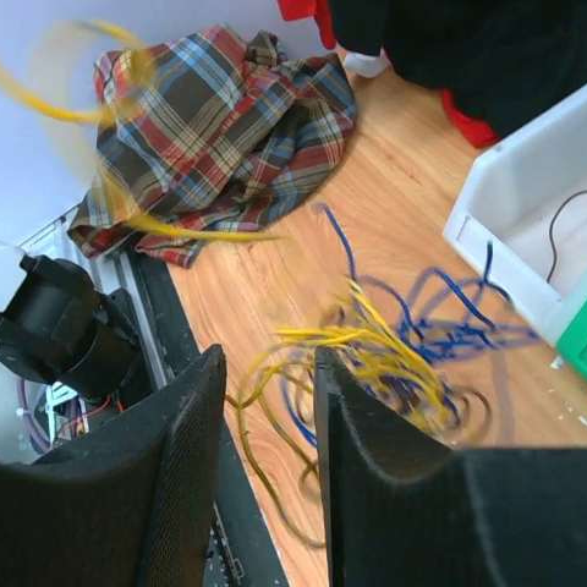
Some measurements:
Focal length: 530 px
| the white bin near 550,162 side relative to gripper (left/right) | Right |
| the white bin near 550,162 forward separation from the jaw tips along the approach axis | 9.2 in |
